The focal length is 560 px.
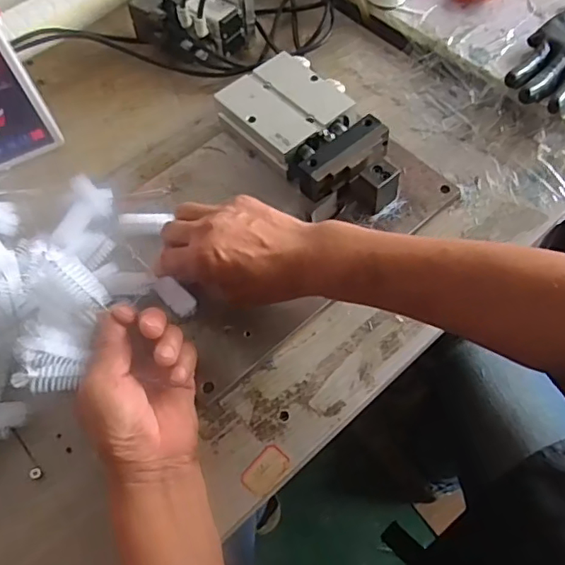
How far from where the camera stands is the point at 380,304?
0.41m

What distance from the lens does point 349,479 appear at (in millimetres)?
1067

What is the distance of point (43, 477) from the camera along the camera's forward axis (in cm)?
44.8

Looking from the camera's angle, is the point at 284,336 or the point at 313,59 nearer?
the point at 284,336

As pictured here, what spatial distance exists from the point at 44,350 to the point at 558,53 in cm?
57.8

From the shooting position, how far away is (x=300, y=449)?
0.44m

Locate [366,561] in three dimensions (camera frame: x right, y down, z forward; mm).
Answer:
(162, 530, 1044)

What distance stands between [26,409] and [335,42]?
0.53 metres

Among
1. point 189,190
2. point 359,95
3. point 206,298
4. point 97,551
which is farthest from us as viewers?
point 359,95

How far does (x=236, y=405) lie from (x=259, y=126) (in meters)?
0.27

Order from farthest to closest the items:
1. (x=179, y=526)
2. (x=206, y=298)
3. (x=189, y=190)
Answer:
(x=189, y=190) → (x=206, y=298) → (x=179, y=526)

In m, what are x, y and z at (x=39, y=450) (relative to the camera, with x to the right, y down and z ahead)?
(-0.191, 0.134, 0.457)

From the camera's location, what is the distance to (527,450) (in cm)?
53.1

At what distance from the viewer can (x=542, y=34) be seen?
1.988 ft

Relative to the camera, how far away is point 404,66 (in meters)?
0.65

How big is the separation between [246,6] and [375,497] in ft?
2.81

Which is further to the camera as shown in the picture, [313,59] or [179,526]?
[313,59]

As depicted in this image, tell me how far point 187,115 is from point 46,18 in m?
0.19

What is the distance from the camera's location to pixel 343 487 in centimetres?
107.3

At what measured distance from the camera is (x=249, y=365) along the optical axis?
475mm

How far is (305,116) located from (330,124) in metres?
0.03

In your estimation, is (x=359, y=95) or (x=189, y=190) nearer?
(x=189, y=190)

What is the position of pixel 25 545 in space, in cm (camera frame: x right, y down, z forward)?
(-18.8, 19.4, 42.4)
